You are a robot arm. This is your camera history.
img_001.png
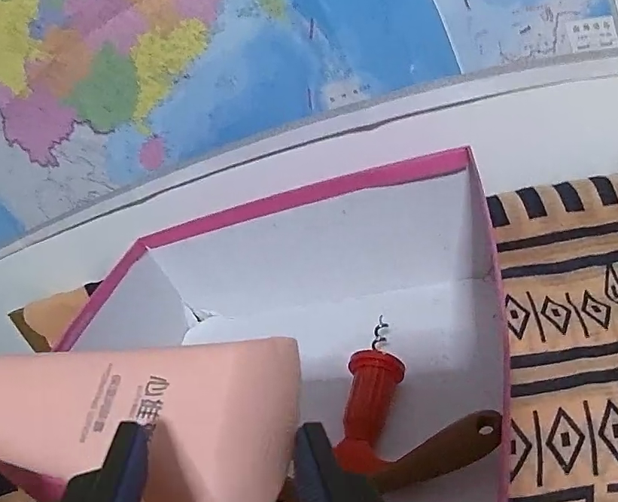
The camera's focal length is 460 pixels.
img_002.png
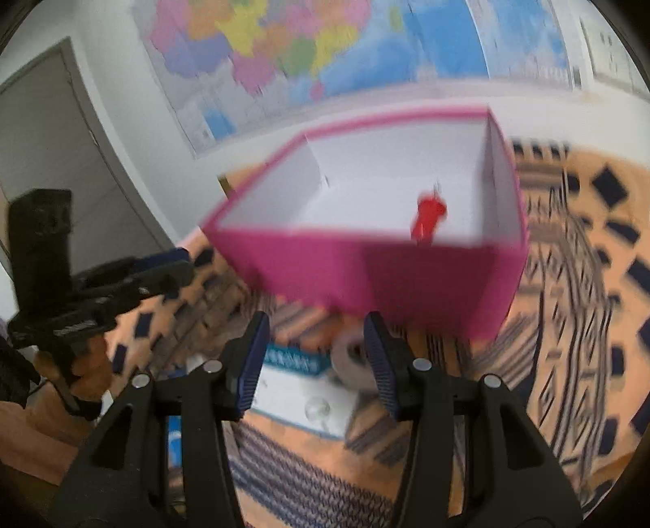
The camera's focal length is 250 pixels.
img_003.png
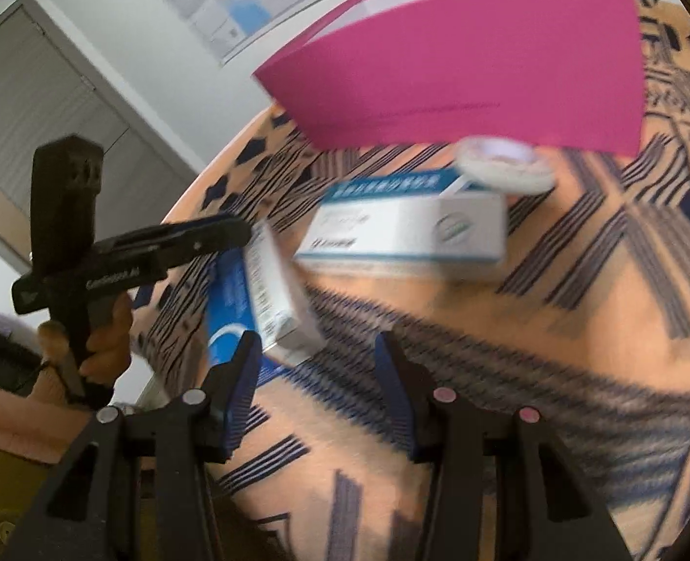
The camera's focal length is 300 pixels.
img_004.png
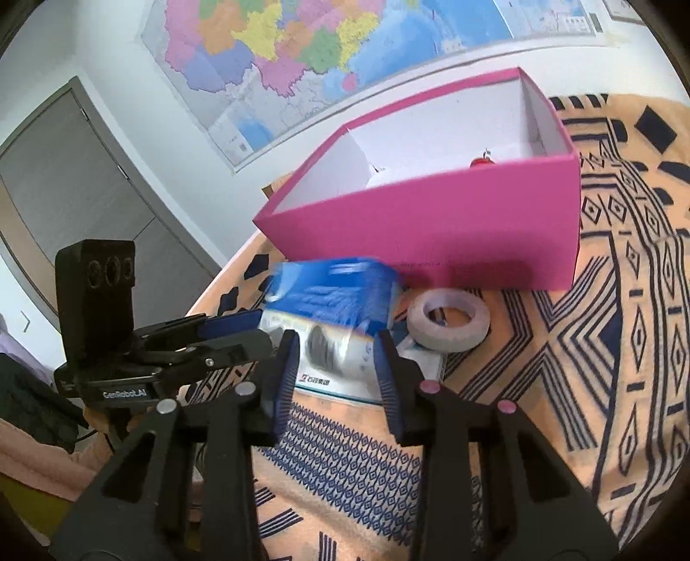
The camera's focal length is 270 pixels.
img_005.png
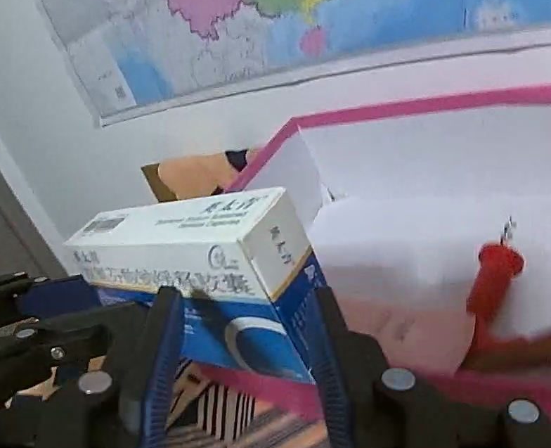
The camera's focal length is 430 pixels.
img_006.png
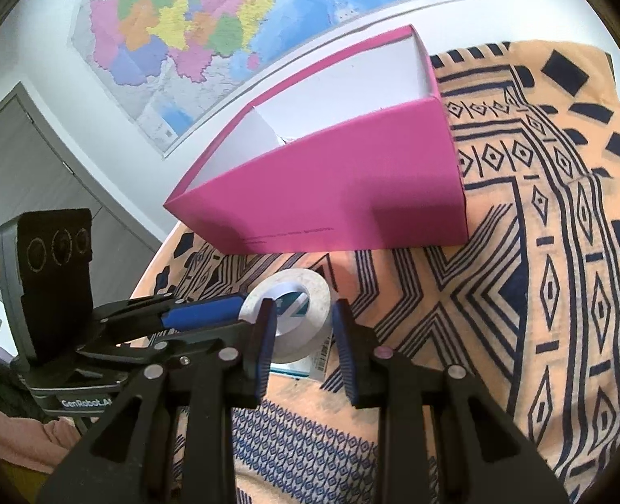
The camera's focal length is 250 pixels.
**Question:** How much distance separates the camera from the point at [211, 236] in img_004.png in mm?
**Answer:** The camera is 1298 millimetres from the point at [211, 236] in img_004.png.

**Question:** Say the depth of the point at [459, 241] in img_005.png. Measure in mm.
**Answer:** It's about 341 millimetres away.

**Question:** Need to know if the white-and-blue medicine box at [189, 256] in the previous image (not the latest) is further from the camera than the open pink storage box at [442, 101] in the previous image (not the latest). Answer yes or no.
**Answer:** no

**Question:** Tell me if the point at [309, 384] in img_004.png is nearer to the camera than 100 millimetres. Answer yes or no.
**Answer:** no

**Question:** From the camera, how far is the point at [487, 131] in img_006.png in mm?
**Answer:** Looks like 187 millimetres.

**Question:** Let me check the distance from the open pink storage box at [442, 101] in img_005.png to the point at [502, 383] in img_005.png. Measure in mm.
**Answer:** roughly 250 millimetres

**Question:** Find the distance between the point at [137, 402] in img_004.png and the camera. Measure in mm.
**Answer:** Around 98 millimetres.

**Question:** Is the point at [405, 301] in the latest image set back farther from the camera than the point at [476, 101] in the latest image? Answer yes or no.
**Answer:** no

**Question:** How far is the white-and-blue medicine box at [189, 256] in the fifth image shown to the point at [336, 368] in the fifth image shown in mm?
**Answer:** Best guess: 65 millimetres.

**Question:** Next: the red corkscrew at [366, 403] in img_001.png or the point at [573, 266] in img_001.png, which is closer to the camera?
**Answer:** It looks like the red corkscrew at [366, 403] in img_001.png is nearer.

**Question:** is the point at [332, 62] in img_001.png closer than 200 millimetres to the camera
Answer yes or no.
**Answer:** no

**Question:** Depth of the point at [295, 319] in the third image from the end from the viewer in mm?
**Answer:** Approximately 157 millimetres.

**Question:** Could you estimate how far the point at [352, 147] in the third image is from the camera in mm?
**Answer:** 254 millimetres or so.

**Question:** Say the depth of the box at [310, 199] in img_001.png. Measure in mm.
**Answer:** The box at [310, 199] in img_001.png sits about 336 millimetres away.

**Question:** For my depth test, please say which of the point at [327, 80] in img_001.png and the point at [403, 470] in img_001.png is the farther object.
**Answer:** The point at [327, 80] in img_001.png is further.

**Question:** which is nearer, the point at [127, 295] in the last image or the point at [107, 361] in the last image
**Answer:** Should be the point at [107, 361] in the last image.

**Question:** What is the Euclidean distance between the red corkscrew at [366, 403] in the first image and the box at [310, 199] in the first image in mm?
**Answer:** 150 millimetres or so.

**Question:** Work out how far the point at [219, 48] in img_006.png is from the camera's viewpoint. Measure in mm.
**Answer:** 317 millimetres from the camera.

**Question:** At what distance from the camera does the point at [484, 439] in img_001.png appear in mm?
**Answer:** I'd say 202 millimetres.

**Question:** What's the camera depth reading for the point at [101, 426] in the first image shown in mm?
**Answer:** I'd estimate 119 millimetres.

